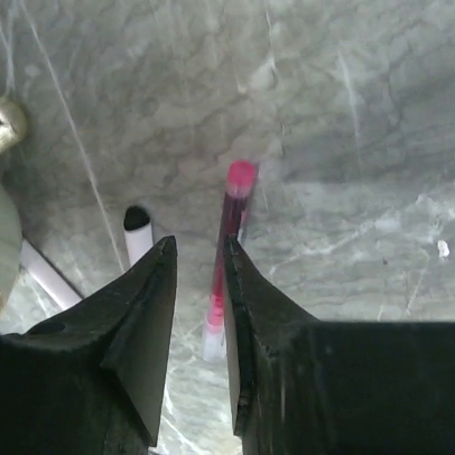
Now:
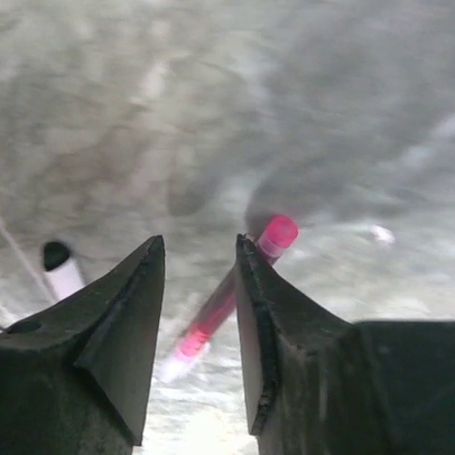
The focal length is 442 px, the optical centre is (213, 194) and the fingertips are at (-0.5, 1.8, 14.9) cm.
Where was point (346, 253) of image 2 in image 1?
[405, 262]
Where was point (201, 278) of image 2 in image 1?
[262, 264]
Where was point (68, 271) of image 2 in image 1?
[144, 236]
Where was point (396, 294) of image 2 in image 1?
[445, 311]
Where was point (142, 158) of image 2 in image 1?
[235, 142]
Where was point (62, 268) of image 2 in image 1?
[139, 231]
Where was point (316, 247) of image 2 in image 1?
[378, 251]
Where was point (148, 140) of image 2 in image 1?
[244, 127]
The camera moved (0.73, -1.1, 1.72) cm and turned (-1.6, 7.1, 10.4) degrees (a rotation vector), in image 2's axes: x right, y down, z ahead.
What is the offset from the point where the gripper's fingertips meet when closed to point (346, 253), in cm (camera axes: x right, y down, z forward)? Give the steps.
In image 1: (405, 262)
Lens distortion: small
Without the rotation = (405, 262) rotated by (1.6, -7.1, -10.4) degrees = (350, 217)
Parallax in y = 217 − 253 = -36 px
Pixels from centre = 217 − 194 = 23 px
Depth = (focal length × move down − pixels from centre × move ahead) ÷ parallax = (442 × (-1.1) − 23 × 1.72) ÷ (-36) = (-486.2 − 39.56) ÷ (-36) = -525.76 ÷ (-36) = 14.6 cm
Right of the camera = (x − centre x) × depth ÷ focal length = (346 − 213) × 14.6 ÷ 442 = 4.4 cm
Down from the camera = (y − centre y) × depth ÷ focal length = (253 − 194) × 14.6 ÷ 442 = 1.9 cm
From the fingertips = (right, down, depth) − fingertips = (4.4, 1.9, 14.6) − (-0.5, 1.8, 14.9) = (4.9, 0.1, -0.3) cm
Would the fingertips close on that exact spot? maybe
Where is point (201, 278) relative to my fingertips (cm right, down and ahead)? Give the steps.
In image 1: (262, 264)
Lens distortion: small
Without the rotation = (262, 264) rotated by (1.6, -7.1, -10.4) degrees = (218, 246)
Parallax in y = 246 − 278 = -32 px
Pixels from centre = 246 − 194 = 52 px
Depth = (focal length × move down − pixels from centre × move ahead) ÷ parallax = (442 × (-1.1) − 52 × 1.72) ÷ (-32) = (-486.2 − 89.44) ÷ (-32) = -575.64 ÷ (-32) = 18.0 cm
Right of the camera = (x − centre x) × depth ÷ focal length = (201 − 213) × 18.0 ÷ 442 = -0.5 cm
Down from the camera = (y − centre y) × depth ÷ focal length = (278 − 194) × 18.0 ÷ 442 = 3.4 cm
From the fingertips = (right, down, depth) − fingertips = (-0.5, 3.4, 18.0) − (-0.5, 1.8, 14.9) = (0.0, 1.6, 3.1) cm
Would the fingertips close on that exact spot? no
